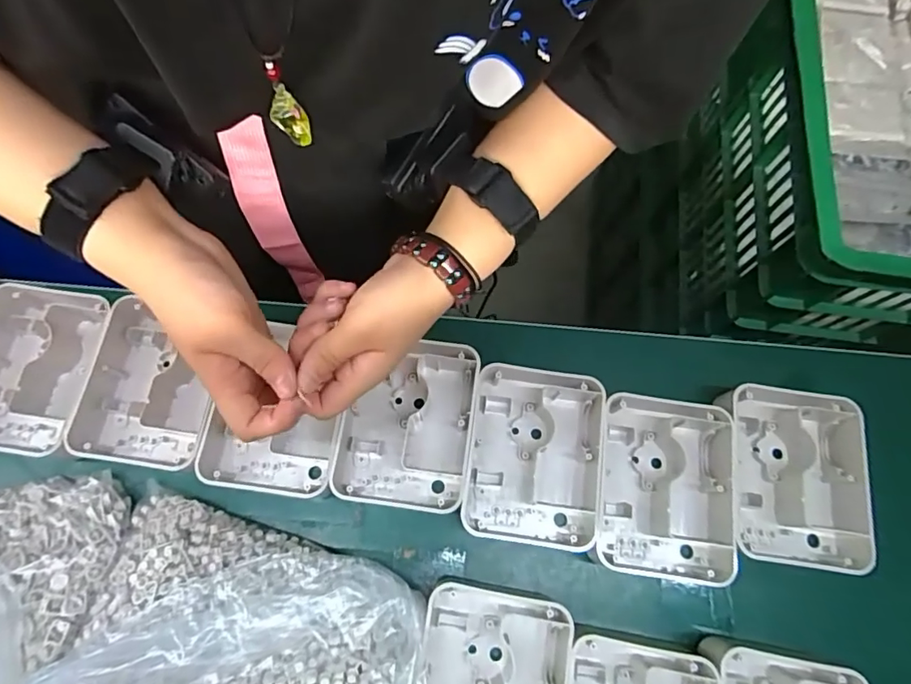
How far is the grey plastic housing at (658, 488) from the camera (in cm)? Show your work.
Edge pixels: (665, 399), (665, 579)
Actual size ≈ 13.5 cm
Size in pixels = 579 − 399 = 180 px
Focal length ≈ 530 px
Distance = focal length × actual size / size in pixels = 530 × 13.5 / 180 = 39.8 cm
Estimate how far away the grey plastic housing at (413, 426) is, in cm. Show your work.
Edge pixels: (424, 340), (399, 507)
Actual size ≈ 13.3 cm
Size in pixels = √((424 − 399)² + (507 − 340)²) = 169 px
Distance = focal length × actual size / size in pixels = 530 × 13.3 / 169 = 41.7 cm
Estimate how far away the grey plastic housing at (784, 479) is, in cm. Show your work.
Edge pixels: (794, 390), (794, 565)
Actual size ≈ 13.5 cm
Size in pixels = 565 − 390 = 175 px
Distance = focal length × actual size / size in pixels = 530 × 13.5 / 175 = 40.9 cm
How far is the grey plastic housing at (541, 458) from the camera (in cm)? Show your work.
Edge pixels: (546, 370), (524, 543)
Actual size ≈ 13.6 cm
Size in pixels = √((546 − 524)² + (543 − 370)²) = 174 px
Distance = focal length × actual size / size in pixels = 530 × 13.6 / 174 = 41.4 cm
